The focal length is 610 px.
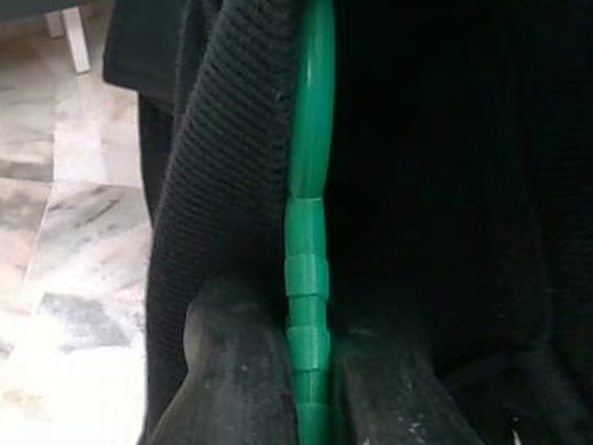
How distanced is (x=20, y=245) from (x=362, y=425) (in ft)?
3.957

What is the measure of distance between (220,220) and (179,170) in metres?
0.010

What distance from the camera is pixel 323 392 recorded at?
71mm

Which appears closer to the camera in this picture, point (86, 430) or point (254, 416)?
point (254, 416)

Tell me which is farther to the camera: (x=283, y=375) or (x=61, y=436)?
(x=61, y=436)

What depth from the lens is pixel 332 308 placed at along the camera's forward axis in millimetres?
81

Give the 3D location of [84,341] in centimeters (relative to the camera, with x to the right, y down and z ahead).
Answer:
(-34.9, 19.7, 97.9)

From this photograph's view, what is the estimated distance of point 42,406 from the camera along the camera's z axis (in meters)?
0.889

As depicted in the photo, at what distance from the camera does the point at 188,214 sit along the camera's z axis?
95 mm

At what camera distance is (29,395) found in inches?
35.46

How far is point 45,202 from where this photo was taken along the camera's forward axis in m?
1.239

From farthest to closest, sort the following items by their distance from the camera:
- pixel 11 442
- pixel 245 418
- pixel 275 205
1. pixel 11 442
2. pixel 275 205
3. pixel 245 418

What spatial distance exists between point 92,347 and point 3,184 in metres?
0.511

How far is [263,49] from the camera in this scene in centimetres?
7.5

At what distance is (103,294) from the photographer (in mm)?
1057

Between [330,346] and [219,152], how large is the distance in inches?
1.21

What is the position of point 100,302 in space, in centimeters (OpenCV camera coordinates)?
(-34.3, 13.9, 104.4)
